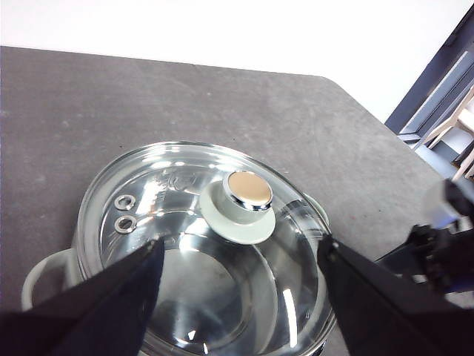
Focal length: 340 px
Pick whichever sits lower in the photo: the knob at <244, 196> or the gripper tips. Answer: The gripper tips
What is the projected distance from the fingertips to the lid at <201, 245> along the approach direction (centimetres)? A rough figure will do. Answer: 24
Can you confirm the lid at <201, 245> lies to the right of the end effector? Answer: No
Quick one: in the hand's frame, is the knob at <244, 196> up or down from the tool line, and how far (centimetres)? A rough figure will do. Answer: down by 3
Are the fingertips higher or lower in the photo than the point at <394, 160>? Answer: Lower
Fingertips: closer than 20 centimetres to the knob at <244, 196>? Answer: Yes
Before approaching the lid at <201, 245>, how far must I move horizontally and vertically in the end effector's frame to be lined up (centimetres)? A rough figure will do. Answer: left by 5, down by 15
